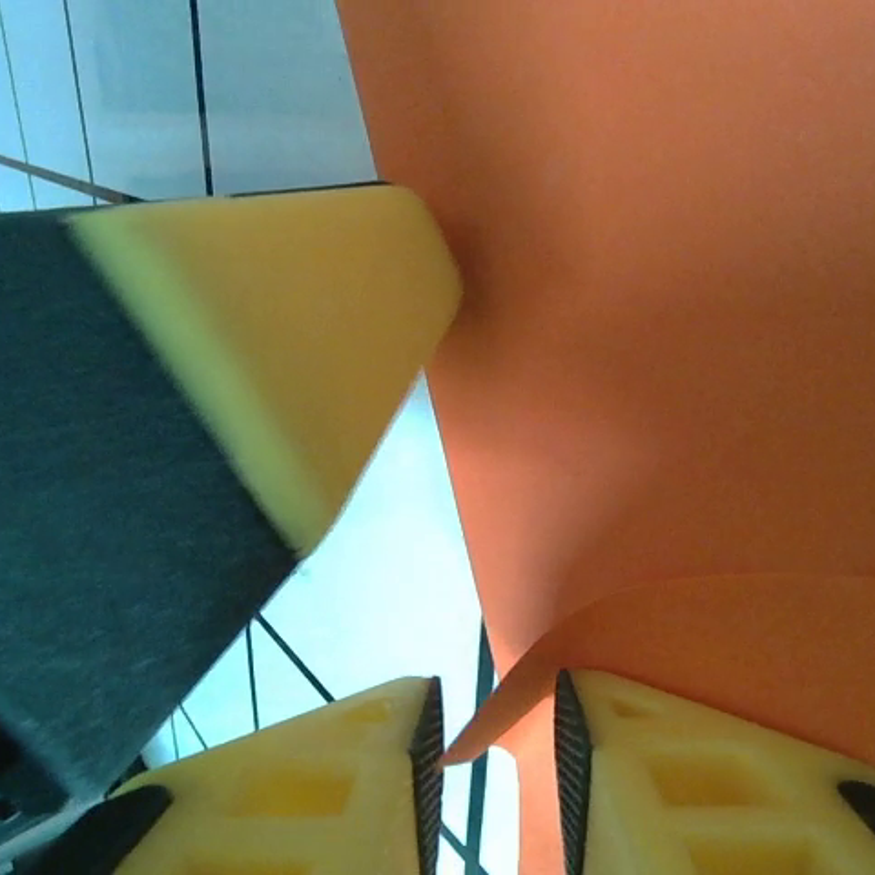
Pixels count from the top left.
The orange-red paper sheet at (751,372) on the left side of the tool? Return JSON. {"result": false}
